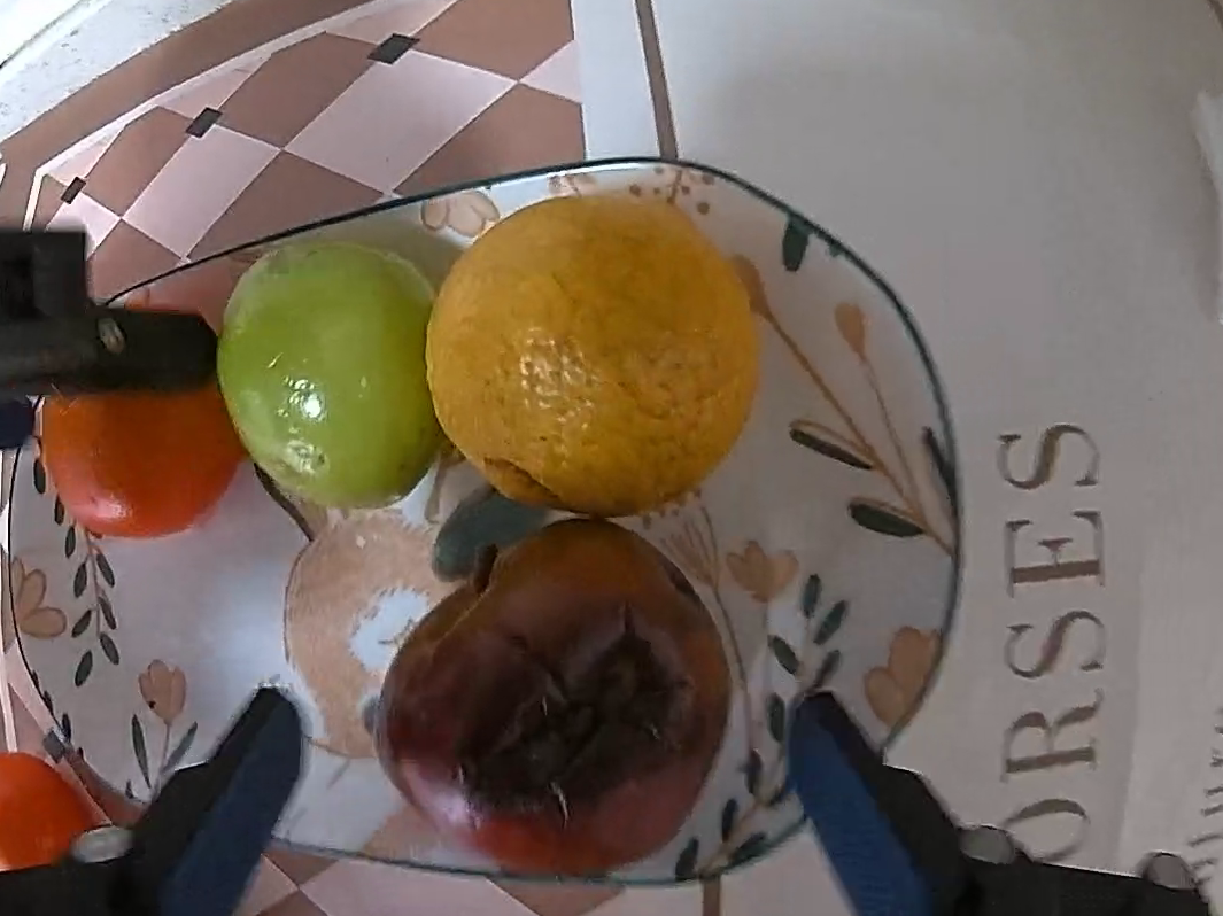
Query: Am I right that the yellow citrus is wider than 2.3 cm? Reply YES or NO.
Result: YES
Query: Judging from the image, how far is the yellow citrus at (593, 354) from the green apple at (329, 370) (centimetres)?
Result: It's about 6 cm.
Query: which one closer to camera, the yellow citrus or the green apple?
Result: I'd say the yellow citrus.
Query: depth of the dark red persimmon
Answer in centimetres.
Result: That's 10 cm.
